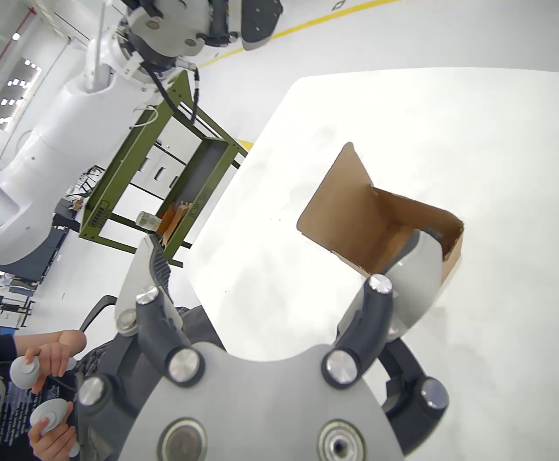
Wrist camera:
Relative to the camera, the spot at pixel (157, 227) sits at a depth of 1053 millimetres.
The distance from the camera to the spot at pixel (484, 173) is 236 millimetres.
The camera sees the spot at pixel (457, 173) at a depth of 256 millimetres.
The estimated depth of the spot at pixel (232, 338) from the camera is 374 millimetres.
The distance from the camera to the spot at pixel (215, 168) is 919 millimetres.
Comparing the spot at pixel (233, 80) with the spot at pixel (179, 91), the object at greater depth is the spot at pixel (233, 80).
